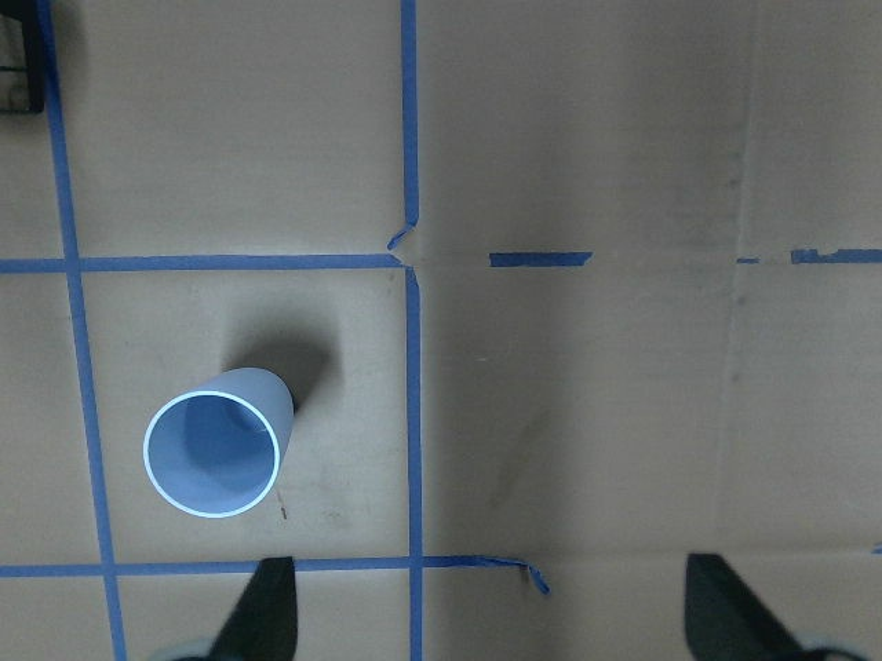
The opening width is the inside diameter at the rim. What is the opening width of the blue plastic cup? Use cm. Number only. 7.4
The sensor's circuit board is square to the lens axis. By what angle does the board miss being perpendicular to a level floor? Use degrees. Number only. 78
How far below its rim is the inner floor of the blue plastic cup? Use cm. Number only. 10.1
